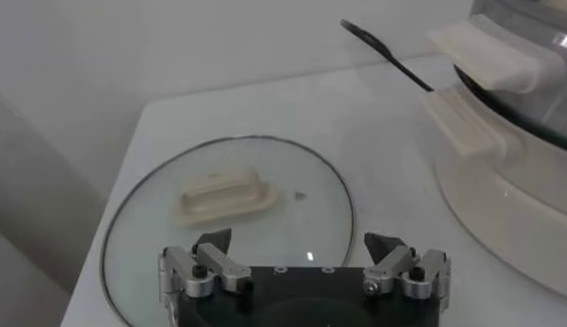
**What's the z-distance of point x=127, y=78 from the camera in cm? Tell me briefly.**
Approximately 55.1 centimeters.

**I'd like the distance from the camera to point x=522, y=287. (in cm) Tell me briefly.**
Its depth is about 28.6 centimeters.

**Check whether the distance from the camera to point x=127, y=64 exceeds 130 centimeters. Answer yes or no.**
No

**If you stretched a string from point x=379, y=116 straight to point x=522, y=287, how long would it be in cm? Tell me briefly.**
That's roughly 27.0 centimeters.

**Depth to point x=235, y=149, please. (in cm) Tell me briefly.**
Point x=235, y=149 sits about 45.1 centimeters away.

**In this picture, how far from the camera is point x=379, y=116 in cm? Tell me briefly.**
Depth: 48.1 centimeters.

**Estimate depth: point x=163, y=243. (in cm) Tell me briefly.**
Roughly 35.4 centimeters from the viewpoint.

